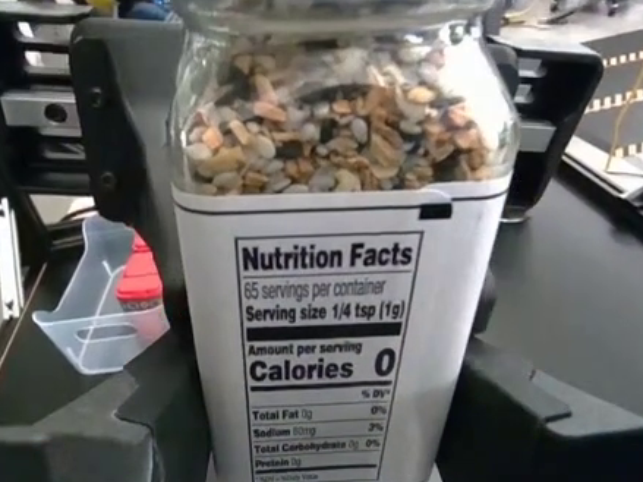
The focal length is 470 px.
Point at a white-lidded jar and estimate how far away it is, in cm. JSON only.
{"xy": [343, 120], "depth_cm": 5.7}
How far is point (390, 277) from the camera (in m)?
0.067
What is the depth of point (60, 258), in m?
0.659
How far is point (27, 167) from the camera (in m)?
0.149
